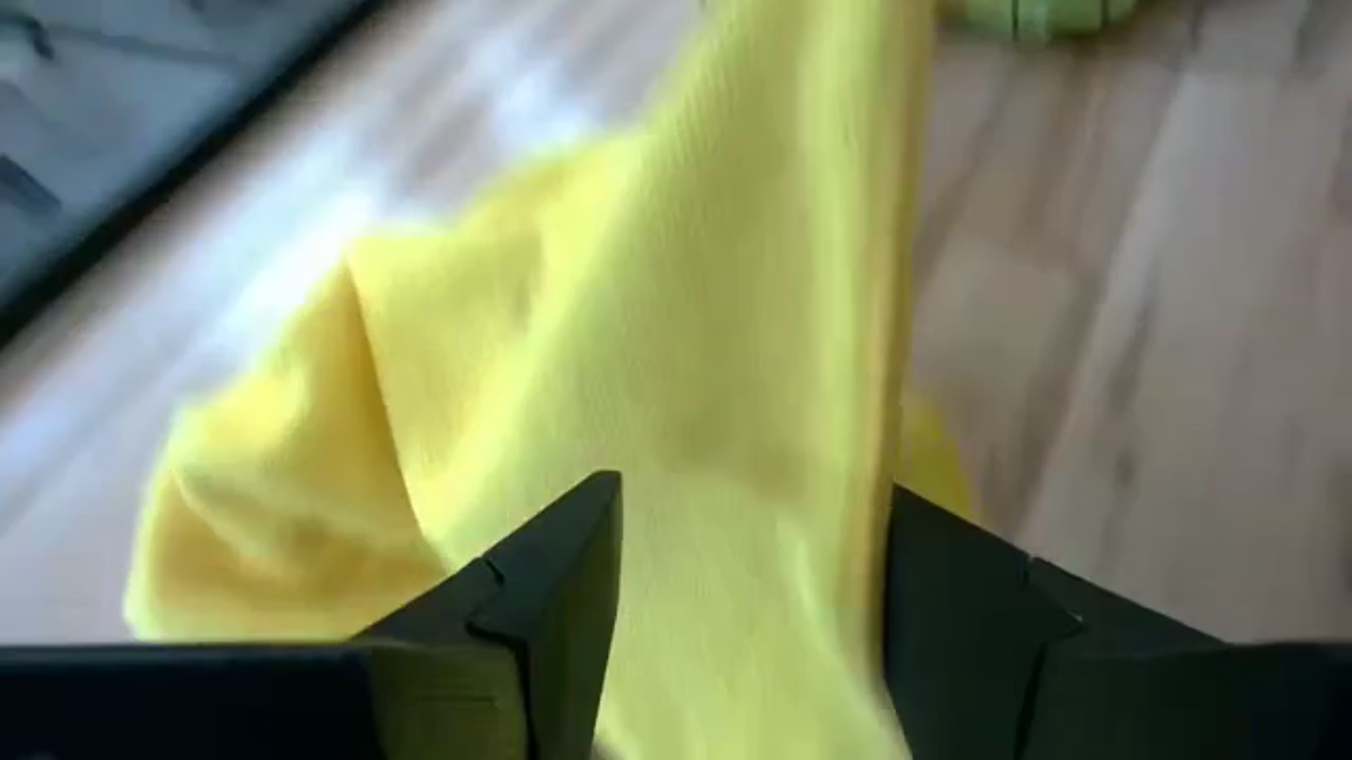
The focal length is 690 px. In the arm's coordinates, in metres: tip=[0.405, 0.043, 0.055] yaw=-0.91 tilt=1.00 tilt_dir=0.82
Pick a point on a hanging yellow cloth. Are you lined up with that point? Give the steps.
Hanging yellow cloth: pixel (719, 423)
Spot straight below the gripper: (791, 627)
Error right in the picture ≈ -0.007 m
Error up in the picture ≈ 0.028 m
Picture right, in the arm's axes = (cos(yaw), sin(yaw)) = (cos(-0.91), sin(-0.91)) = (0.614, -0.790)
Picture up, in the arm's axes = (-sin(yaw), cos(yaw)) = (0.790, 0.614)
Move = error right * picture right + error up * picture up = -0.007 * (0.614, -0.790) + 0.028 * (0.790, 0.614) = (0.018, 0.023) m
New position = tip + move = (0.405, 0.043) + (0.018, 0.023) = (0.423, 0.066) m
Length of the move = sqrt(0.018^2 + 0.023^2) = 0.029 m
Lined up (within 0.02 m)? 0.029 >= 0.02, so no
